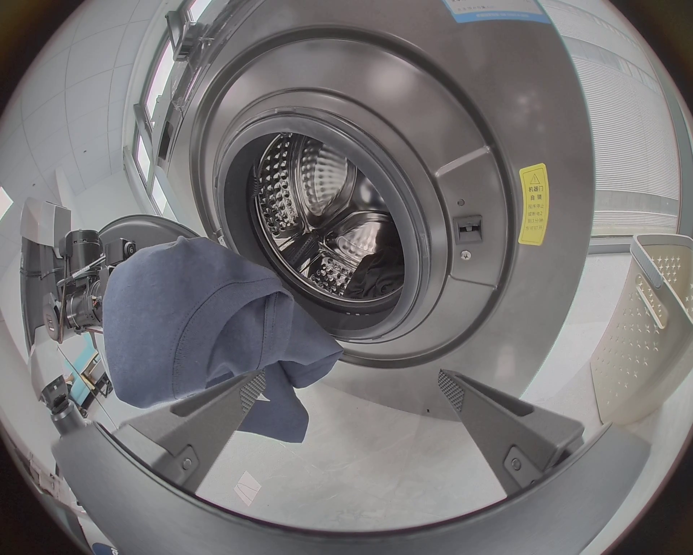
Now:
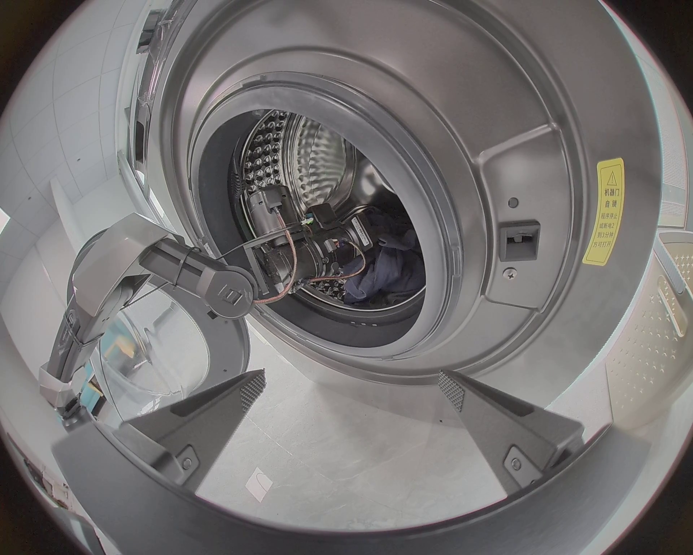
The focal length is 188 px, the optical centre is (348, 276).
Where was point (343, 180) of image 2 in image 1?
[344, 189]
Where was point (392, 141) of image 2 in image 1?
[378, 162]
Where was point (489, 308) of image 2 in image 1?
[455, 286]
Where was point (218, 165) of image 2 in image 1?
[240, 168]
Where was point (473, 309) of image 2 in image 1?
[442, 287]
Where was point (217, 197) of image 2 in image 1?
[236, 195]
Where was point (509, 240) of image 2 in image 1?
[461, 229]
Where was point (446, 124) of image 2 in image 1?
[413, 150]
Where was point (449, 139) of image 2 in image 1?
[415, 160]
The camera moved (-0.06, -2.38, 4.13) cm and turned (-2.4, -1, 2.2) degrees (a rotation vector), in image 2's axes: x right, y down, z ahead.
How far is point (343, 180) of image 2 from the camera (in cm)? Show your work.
In image 1: (344, 189)
Lens distortion: small
With the camera's turn undone = (344, 189) rotated by (2.4, 1, -2.2) degrees = (344, 179)
Parallax in x = 344 - 343 = 1 px, too small to triangulate
Estimated depth ≈ 38.9 cm
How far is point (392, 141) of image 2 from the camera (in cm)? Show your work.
In image 1: (378, 162)
Lens distortion: too large to triangulate
Estimated depth ≈ 7.5 cm
